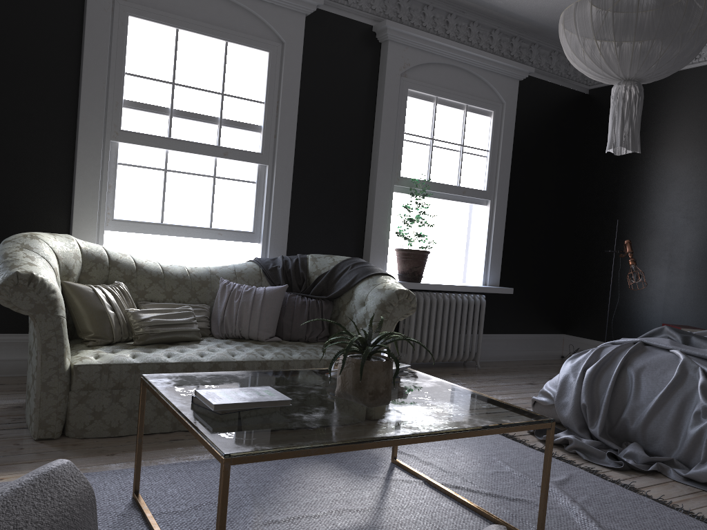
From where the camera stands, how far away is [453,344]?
21.7ft

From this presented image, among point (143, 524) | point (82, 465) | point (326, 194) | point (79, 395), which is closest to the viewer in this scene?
point (143, 524)

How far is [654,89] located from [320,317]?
509cm

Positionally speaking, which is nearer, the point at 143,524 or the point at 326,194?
the point at 143,524

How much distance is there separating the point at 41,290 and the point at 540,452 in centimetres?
315

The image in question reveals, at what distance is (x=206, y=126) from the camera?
5.29 metres

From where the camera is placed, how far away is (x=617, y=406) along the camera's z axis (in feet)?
13.7

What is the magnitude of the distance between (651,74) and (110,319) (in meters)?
3.52

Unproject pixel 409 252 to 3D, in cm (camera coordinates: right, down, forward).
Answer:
(58, -26, 628)

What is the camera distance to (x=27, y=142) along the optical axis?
467 cm

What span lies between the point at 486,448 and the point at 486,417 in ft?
5.11

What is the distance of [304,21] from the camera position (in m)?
5.63

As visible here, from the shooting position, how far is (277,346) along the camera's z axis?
4503mm

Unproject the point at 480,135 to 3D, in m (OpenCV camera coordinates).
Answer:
(1.43, -1.60, 6.92)

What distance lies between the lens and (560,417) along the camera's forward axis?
437 cm

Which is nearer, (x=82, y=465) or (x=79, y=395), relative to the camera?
(x=82, y=465)

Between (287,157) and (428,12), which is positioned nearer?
(287,157)

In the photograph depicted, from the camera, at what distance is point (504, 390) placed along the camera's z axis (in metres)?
5.78

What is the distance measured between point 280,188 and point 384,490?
329cm

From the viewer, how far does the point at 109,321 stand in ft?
13.1

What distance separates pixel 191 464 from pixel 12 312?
2434 millimetres

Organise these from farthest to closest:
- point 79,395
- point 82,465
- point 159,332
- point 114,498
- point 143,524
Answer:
point 159,332 > point 79,395 > point 82,465 > point 114,498 > point 143,524

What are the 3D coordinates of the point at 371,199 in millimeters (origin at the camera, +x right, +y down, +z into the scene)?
(187, -790, 6240)
